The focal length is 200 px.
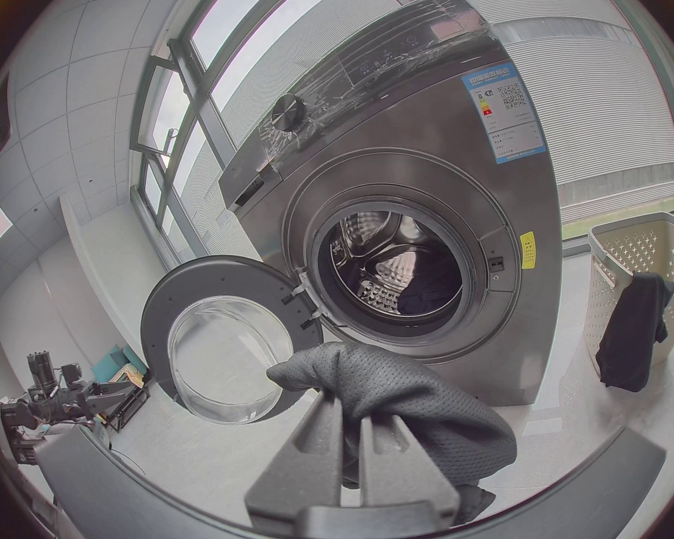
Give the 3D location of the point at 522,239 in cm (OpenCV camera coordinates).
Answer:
(24.1, -4.1, 19.4)

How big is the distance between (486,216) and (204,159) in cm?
215.4

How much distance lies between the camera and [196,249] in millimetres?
2252

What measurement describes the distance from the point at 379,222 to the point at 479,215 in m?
0.400

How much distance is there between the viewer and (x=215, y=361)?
1.277ft

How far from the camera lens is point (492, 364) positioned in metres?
0.311

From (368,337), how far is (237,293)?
319mm

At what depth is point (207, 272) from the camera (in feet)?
1.217

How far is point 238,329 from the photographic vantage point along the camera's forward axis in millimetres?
384

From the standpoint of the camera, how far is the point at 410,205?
258mm

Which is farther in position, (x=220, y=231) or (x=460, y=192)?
(x=220, y=231)

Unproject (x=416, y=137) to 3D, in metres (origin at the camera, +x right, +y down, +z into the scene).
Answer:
(0.096, -0.163, 0.203)

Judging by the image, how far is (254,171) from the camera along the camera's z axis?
34.5 centimetres

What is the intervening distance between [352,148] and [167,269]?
13.388 feet

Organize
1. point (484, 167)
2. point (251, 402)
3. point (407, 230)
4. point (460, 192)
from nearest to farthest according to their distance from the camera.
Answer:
1. point (484, 167)
2. point (460, 192)
3. point (251, 402)
4. point (407, 230)

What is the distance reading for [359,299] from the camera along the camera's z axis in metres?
0.516

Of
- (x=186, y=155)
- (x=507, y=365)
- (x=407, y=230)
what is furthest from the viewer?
(x=186, y=155)

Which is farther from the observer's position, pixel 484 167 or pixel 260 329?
pixel 260 329

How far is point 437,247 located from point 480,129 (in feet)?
1.366

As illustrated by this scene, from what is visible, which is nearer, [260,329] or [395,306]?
[260,329]

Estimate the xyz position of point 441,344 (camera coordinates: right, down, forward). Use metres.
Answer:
(0.217, 0.156, 0.361)

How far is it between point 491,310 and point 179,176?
2898 mm

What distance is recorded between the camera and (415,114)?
0.618 feet
